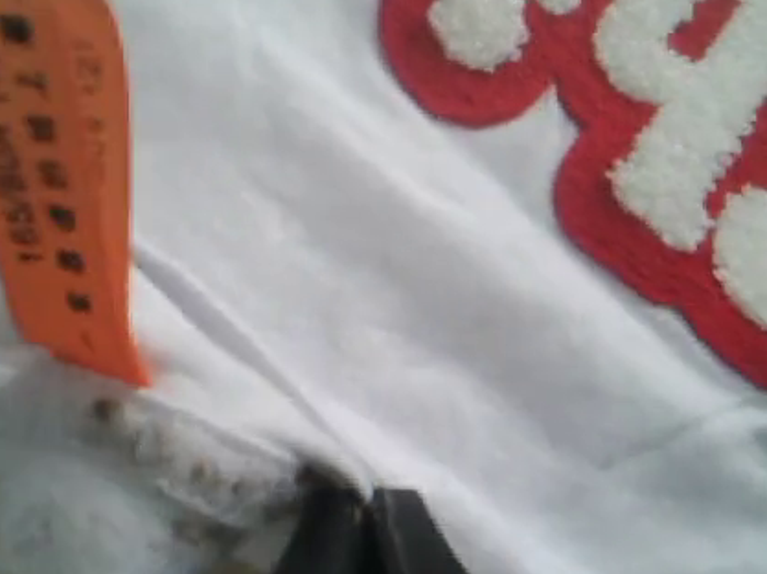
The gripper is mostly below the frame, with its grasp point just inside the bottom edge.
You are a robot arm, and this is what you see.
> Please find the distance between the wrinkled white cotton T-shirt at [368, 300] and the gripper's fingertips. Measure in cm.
5.8
